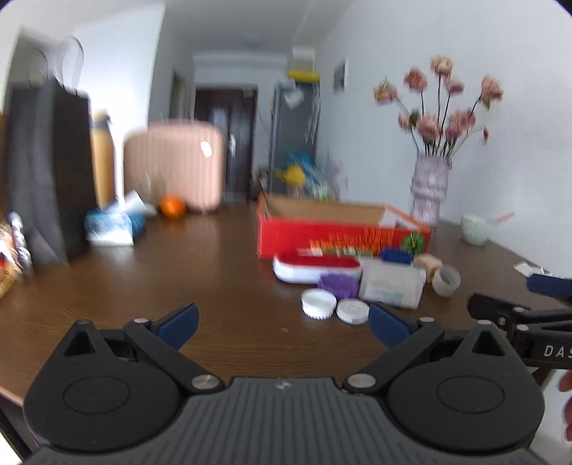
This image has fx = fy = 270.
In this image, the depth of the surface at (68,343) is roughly 6.3 cm.
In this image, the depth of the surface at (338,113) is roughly 240.2 cm.
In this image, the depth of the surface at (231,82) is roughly 430.3 cm.
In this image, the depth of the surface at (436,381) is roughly 5.3 cm.
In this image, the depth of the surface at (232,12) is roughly 234.3 cm.
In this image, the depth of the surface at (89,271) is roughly 34.2 cm.
